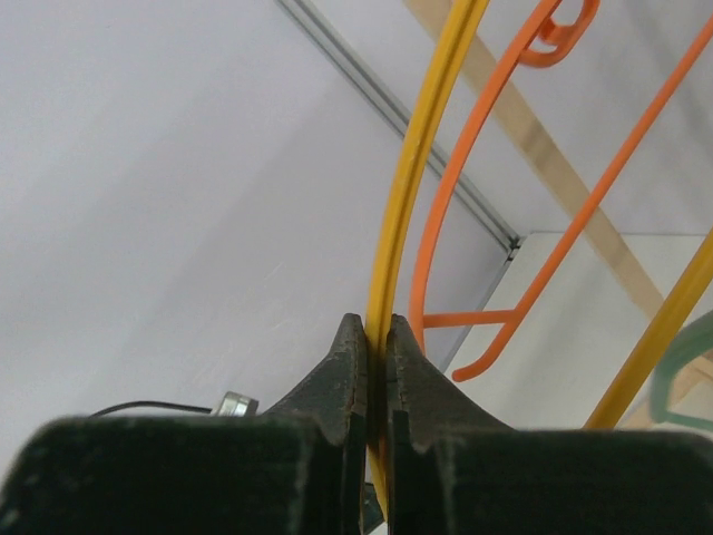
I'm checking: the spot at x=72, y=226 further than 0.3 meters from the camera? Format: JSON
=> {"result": true}
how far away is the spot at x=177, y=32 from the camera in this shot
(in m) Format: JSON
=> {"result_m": 0.676}
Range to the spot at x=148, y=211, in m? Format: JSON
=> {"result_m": 0.681}
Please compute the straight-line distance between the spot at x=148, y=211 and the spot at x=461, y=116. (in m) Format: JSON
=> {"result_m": 0.477}
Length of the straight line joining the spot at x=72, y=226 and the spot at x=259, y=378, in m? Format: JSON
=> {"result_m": 0.339}
